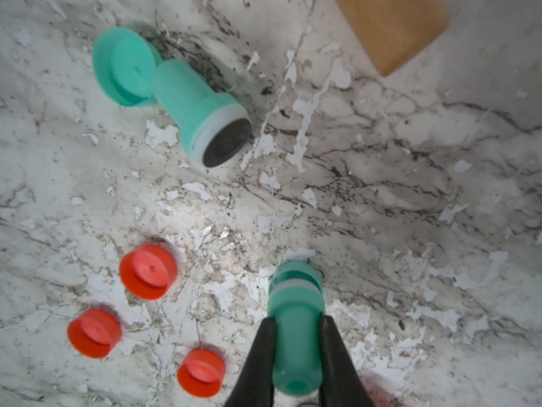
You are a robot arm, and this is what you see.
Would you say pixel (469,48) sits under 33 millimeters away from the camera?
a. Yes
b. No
b. No

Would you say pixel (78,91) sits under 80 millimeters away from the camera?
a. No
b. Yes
a. No

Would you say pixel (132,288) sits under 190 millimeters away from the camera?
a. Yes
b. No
a. Yes

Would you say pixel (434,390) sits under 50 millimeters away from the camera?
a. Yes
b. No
b. No

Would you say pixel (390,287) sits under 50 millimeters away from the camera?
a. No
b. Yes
a. No

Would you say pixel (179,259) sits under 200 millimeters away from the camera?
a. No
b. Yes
b. Yes

